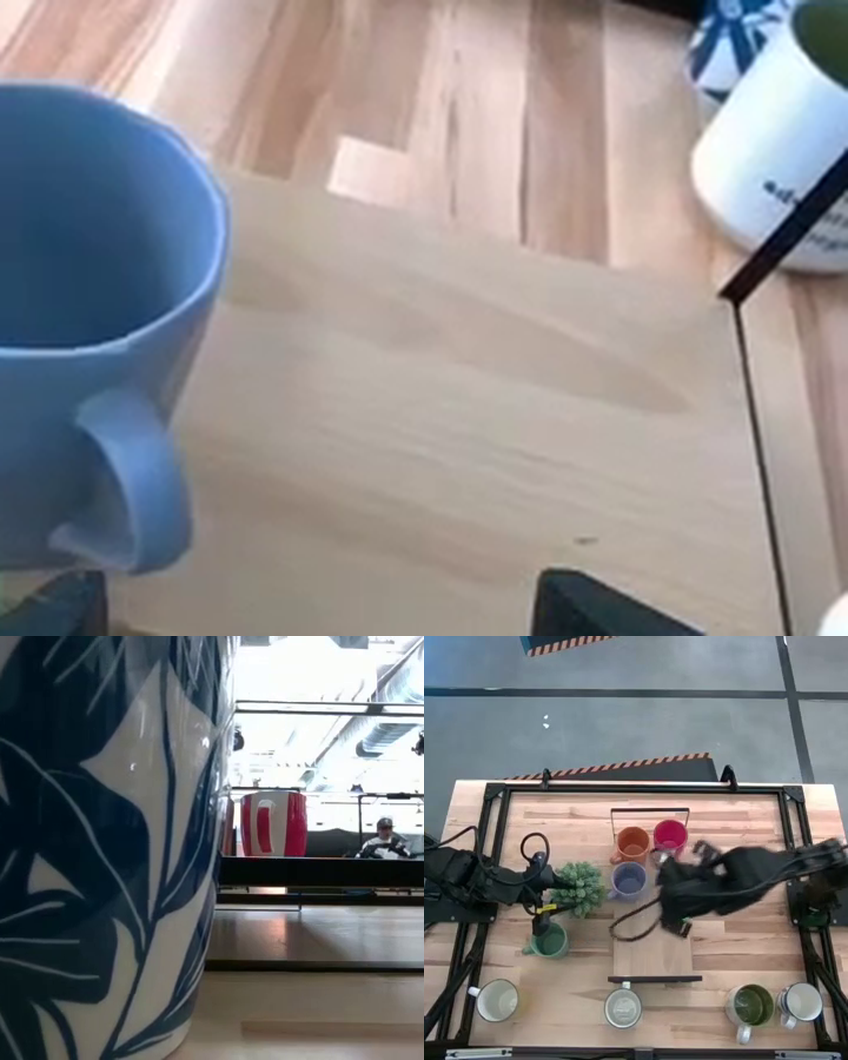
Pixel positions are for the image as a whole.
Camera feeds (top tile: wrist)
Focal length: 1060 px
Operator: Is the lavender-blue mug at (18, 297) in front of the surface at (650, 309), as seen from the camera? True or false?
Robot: True
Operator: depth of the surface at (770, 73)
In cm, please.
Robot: Approx. 50.6 cm
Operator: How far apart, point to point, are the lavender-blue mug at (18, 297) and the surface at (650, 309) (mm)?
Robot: Approx. 238 mm
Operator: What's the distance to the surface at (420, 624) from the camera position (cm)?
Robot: Approx. 29.4 cm
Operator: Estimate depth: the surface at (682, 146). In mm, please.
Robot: Approx. 594 mm
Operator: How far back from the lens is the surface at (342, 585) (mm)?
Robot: Approx. 294 mm
